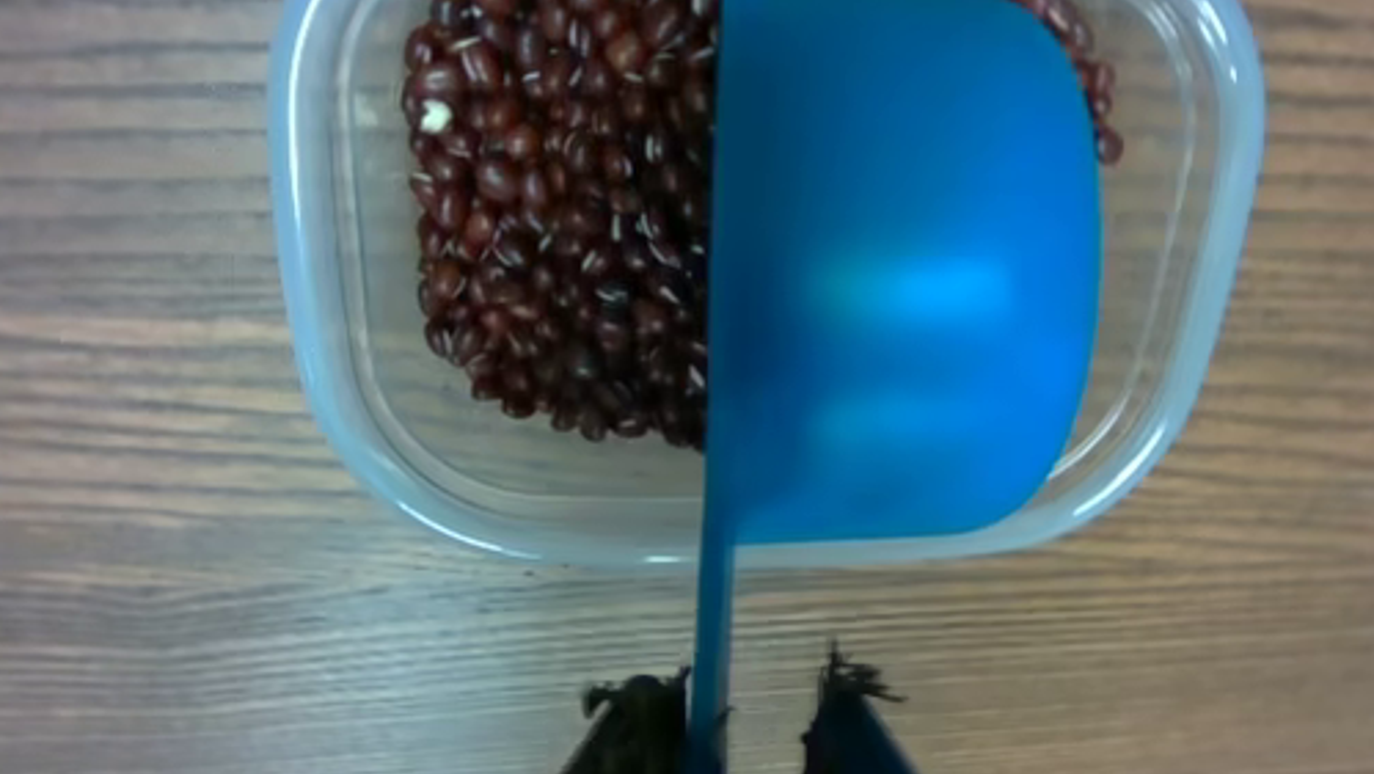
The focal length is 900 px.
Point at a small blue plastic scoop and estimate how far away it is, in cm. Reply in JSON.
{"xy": [907, 166], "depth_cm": 10.4}
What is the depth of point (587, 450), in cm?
23.3
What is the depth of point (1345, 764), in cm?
33.5
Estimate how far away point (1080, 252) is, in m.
0.11
